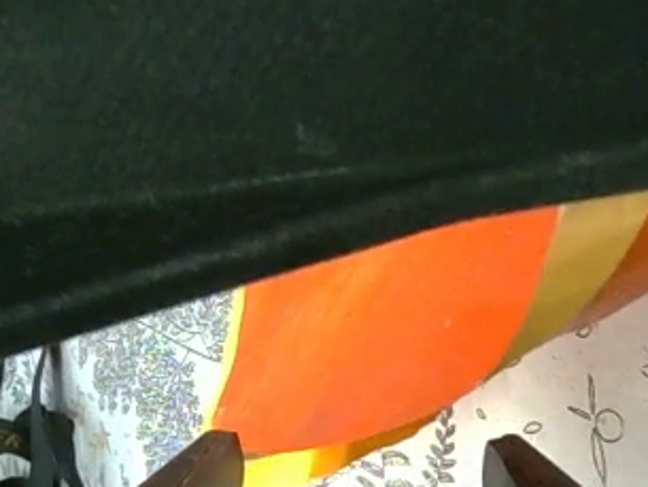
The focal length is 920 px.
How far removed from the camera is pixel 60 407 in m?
0.441

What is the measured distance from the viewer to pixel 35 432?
1.424 ft

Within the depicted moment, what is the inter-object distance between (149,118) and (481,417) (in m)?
0.155

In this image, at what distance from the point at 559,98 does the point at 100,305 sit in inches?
1.25

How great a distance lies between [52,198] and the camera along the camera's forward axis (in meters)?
0.065

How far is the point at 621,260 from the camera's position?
2.83 inches

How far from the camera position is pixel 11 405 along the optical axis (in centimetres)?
51.0

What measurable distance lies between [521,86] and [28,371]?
1.548 ft

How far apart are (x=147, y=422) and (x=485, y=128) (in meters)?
0.315

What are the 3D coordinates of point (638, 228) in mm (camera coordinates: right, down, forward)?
(24, -1, 69)

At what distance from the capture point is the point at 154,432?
1.144 feet

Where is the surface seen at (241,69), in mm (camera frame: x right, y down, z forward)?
(-5, -11, 58)

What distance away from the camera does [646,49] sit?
5.4 cm

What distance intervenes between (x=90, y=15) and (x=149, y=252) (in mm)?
15

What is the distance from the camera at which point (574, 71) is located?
56 mm

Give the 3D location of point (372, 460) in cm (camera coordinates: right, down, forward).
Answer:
(1.3, 5.6, 23.4)

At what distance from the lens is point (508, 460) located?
12.6 centimetres
